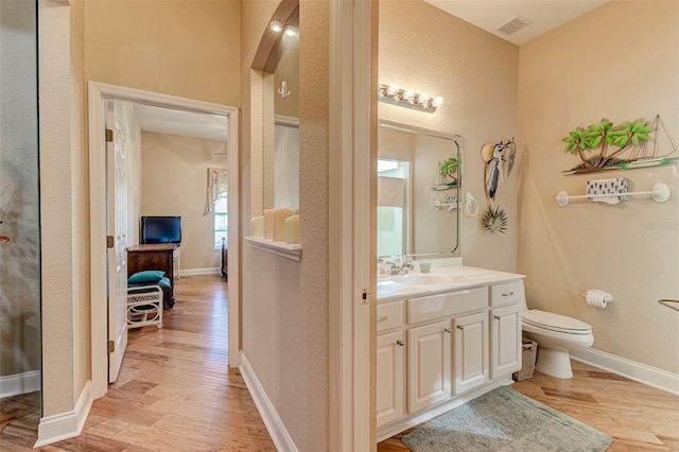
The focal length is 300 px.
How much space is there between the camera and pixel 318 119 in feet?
3.78

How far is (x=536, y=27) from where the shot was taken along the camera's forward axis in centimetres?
282

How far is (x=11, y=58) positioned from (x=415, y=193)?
2773 mm

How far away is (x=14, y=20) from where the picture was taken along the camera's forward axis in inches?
71.3

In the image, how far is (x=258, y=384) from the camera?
6.33 feet

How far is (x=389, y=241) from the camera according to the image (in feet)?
7.77

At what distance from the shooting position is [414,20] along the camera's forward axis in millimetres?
2432

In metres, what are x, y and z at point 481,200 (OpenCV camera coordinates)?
(1.32, -0.24, 2.83)

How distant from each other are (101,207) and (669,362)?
4.11m

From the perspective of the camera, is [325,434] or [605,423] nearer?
[325,434]

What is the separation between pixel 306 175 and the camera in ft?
4.16

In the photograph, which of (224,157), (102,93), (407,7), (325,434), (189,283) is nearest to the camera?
(325,434)

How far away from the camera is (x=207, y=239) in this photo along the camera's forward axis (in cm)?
668

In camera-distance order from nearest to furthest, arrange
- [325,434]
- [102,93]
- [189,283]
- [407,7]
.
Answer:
[325,434], [102,93], [407,7], [189,283]

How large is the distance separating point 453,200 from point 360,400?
2.05 m

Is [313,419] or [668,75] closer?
[313,419]

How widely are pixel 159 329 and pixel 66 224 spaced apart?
78.9 inches

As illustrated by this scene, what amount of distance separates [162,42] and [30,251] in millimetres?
1629

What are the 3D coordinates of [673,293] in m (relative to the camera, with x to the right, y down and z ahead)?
(2.43, 0.49, 2.22)

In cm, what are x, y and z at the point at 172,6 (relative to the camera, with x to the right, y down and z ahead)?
(-118, -154, 215)

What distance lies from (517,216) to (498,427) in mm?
2041

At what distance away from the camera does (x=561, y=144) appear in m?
2.81

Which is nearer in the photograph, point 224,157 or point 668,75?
point 668,75
